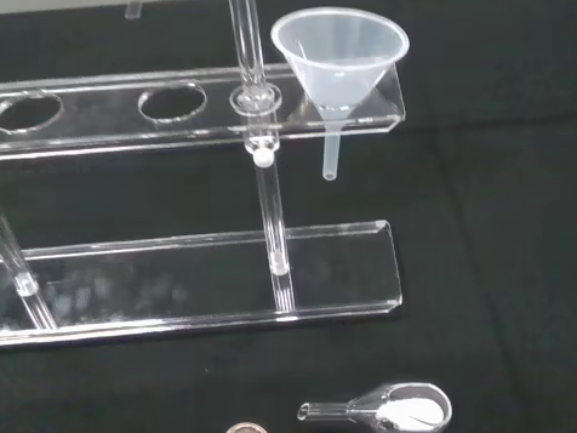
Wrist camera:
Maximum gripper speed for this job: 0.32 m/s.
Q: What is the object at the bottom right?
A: It is a small clear scoop-shaped vessel holding white powder.
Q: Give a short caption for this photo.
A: Clear lab rack with a plastic funnel
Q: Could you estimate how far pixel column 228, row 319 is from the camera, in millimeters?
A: 598 millimetres
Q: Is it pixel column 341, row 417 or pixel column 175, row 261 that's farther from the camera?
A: Pixel column 175, row 261
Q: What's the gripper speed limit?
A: 0.32 m/s
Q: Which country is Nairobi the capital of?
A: Kenya
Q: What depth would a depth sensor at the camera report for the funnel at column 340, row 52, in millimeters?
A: 510 millimetres
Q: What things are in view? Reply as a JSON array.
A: ["clear rack", "plastic funnel", "glass tubes", "clear scoop-shaped vessel with white powder", "small round object", "black surface"]
